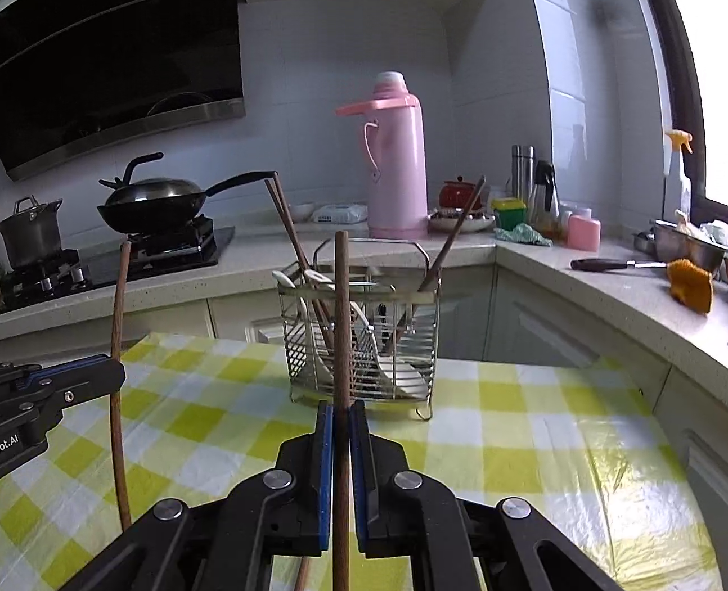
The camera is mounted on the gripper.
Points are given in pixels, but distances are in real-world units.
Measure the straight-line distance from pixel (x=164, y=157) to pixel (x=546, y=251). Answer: approx. 44.9 inches
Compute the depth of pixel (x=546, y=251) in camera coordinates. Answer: approx. 25.2 inches
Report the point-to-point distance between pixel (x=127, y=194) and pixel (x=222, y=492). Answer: approx. 28.6 inches
